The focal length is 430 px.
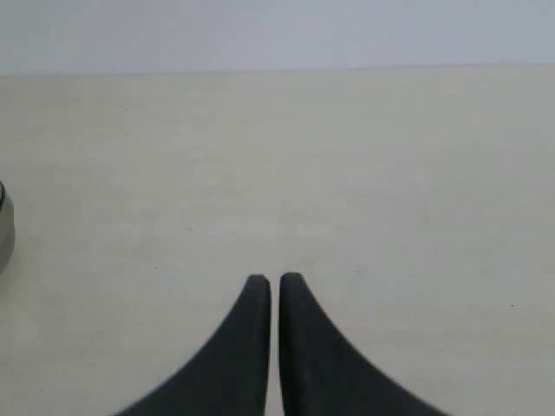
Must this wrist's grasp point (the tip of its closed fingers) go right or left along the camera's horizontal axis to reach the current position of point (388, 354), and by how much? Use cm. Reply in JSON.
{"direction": "right", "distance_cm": 7.3}

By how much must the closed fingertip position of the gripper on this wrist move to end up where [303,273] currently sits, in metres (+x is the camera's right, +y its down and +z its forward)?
(0.022, 0.033, 0.214)

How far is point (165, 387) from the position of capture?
0.216 feet

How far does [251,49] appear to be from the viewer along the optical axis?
649 millimetres

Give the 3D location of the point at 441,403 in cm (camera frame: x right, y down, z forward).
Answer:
(9.7, 12.5, 25.2)

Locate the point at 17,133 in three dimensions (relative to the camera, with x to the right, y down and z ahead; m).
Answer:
(-0.320, -0.070, 0.534)

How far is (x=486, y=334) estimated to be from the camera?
0.940ft

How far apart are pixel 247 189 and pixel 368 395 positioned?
0.36 meters

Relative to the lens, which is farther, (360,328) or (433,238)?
(433,238)

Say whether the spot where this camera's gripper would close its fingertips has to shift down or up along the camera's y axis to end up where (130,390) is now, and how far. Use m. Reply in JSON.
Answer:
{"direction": "down", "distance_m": 0.092}

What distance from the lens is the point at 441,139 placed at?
18.96 inches

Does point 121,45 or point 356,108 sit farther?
point 121,45

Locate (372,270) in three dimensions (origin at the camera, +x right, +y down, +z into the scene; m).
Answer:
(0.075, 0.063, 0.334)

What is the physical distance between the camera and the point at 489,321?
0.29m

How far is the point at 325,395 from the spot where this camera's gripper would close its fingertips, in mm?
57

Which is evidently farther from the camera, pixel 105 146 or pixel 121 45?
pixel 121 45

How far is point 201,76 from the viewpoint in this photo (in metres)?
0.66

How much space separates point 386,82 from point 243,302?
571mm

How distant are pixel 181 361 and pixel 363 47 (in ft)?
1.70

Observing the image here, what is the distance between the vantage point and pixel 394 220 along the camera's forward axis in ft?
1.24

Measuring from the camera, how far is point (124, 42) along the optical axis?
2.146ft

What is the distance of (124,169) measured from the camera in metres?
0.46

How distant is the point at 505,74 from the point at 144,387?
61.3 centimetres

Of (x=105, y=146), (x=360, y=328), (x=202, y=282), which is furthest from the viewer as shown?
(x=105, y=146)

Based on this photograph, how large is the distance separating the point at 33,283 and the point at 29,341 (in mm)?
55

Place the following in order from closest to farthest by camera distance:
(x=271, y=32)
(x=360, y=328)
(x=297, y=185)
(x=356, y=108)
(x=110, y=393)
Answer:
1. (x=110, y=393)
2. (x=360, y=328)
3. (x=297, y=185)
4. (x=356, y=108)
5. (x=271, y=32)

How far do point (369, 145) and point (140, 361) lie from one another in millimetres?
322
